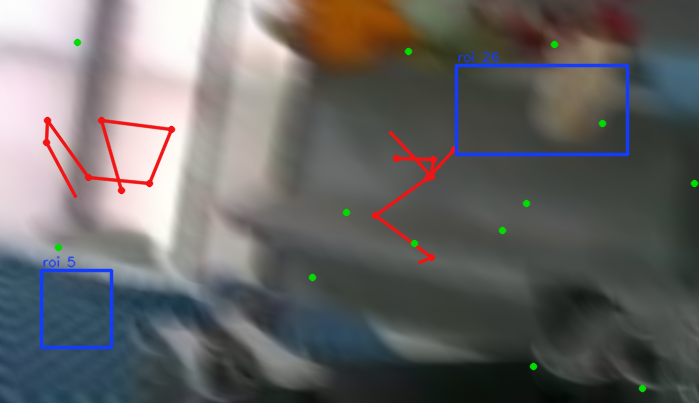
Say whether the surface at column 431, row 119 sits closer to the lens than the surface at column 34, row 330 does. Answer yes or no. No.
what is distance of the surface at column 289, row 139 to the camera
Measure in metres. 1.38 m.
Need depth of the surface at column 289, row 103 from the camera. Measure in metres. 1.34 m.
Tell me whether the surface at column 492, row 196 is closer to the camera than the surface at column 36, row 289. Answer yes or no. No.
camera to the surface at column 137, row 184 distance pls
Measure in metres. 1.70 m.
